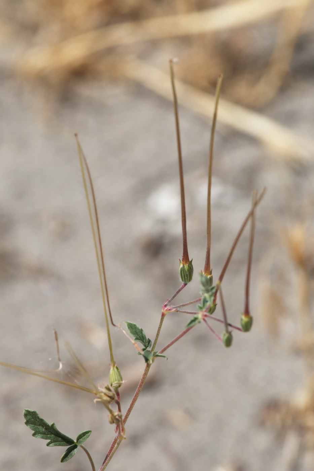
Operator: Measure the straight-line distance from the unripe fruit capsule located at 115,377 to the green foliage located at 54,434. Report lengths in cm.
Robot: 2.3 cm
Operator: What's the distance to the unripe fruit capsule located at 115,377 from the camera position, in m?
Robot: 0.187 m
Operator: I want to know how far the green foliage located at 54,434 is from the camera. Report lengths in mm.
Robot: 191 mm
